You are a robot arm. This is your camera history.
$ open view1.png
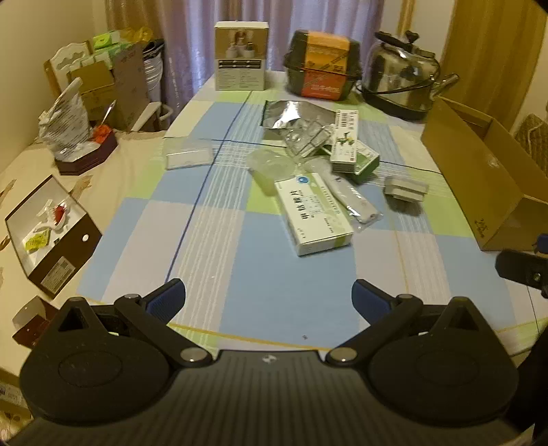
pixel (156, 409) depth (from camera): 3.8 cm.
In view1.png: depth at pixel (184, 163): 40.5 cm.
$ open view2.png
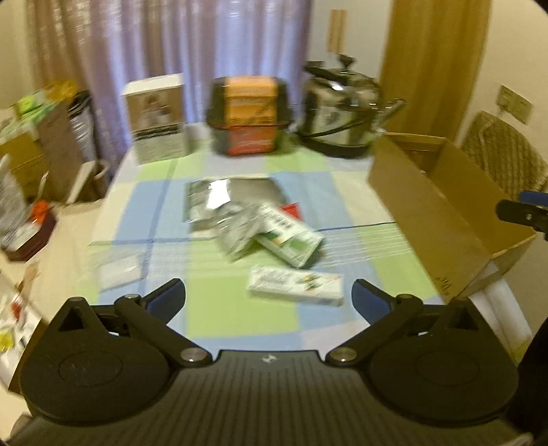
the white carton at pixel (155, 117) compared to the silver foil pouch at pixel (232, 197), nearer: The silver foil pouch.
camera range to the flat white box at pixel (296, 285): 32.8 cm.
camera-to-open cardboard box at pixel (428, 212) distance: 36.2 cm.
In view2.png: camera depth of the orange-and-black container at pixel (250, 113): 50.2 cm.
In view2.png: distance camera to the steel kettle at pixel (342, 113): 54.3 cm.
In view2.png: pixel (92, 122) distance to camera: 119.6 cm.
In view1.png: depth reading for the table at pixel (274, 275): 28.6 cm.
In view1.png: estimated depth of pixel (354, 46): 48.9 cm.
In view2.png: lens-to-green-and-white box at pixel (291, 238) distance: 37.3 cm.
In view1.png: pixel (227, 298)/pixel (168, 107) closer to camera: Pixel (227, 298).
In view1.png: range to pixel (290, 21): 121.4 cm.
